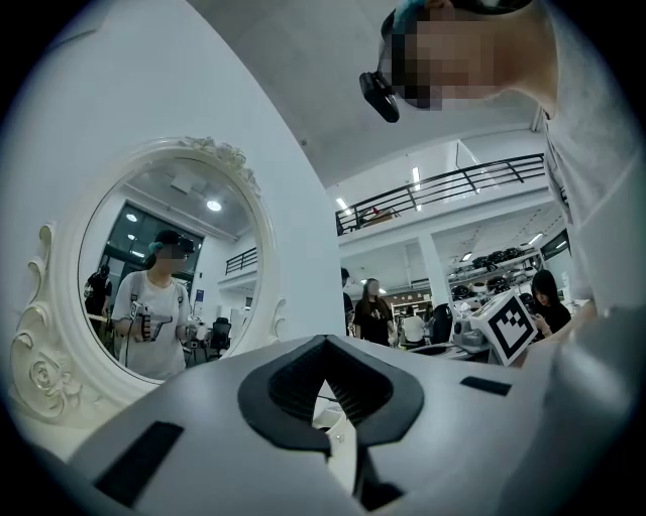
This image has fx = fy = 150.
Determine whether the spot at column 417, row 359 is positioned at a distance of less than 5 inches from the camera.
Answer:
Yep.
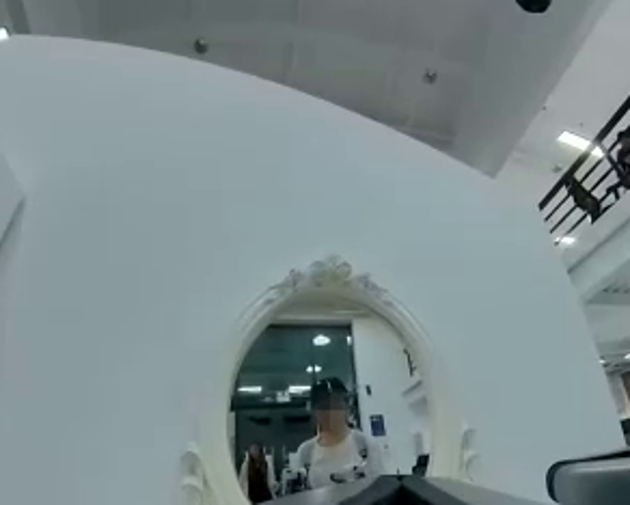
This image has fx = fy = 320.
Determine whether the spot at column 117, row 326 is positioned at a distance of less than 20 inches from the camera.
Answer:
Nope.
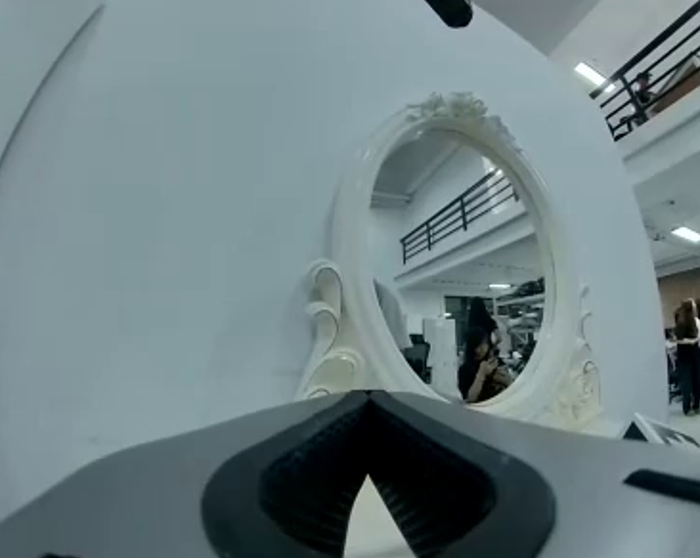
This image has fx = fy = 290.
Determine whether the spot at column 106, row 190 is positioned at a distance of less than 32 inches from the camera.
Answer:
Yep.
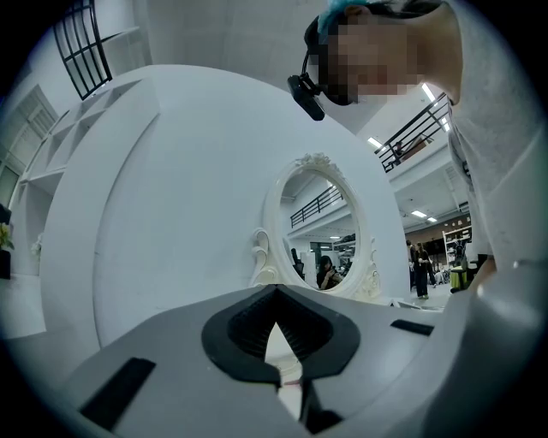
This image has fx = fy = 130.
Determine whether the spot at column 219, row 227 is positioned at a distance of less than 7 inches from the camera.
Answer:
Nope.
